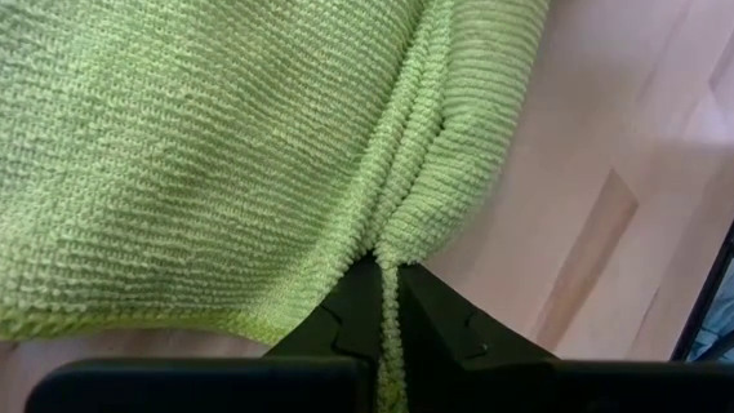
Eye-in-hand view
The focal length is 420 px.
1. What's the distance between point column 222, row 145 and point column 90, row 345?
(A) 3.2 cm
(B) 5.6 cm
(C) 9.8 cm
(B)
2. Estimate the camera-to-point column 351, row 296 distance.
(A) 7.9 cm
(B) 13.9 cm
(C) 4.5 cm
(A)
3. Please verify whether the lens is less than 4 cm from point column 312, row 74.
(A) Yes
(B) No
(B)
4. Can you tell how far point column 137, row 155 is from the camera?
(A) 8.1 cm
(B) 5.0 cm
(A)
